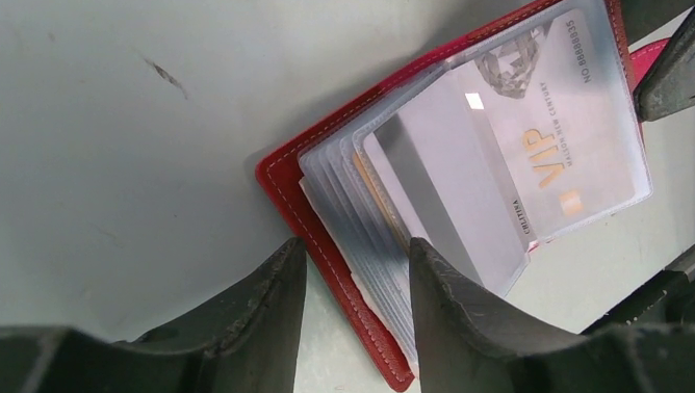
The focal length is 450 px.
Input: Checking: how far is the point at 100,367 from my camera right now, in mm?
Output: 38 millimeters
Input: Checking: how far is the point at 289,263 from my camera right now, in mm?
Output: 120 millimeters
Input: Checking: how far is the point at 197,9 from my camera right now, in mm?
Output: 134 millimeters
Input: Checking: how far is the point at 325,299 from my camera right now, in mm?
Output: 161 millimeters
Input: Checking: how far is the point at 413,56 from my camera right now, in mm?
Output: 176 millimeters
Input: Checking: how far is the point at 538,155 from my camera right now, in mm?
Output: 178 millimeters
